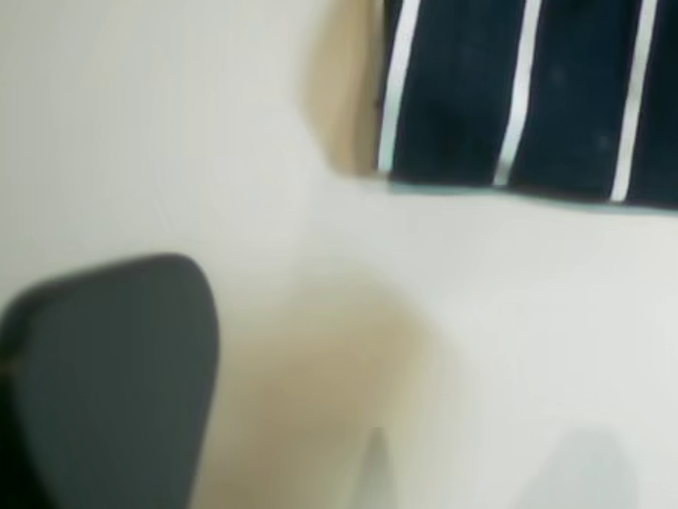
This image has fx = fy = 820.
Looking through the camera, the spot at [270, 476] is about one hundred eighty millimetres away.
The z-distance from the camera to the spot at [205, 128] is one hundred ninety-six millimetres.
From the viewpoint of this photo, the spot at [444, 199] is one hundred eighty-three millimetres away.
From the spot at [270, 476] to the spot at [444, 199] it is seventy millimetres.
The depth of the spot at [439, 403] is one hundred seventy-six millimetres.
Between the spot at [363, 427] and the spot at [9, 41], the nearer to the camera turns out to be the spot at [363, 427].
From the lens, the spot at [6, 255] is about two hundred millimetres away.
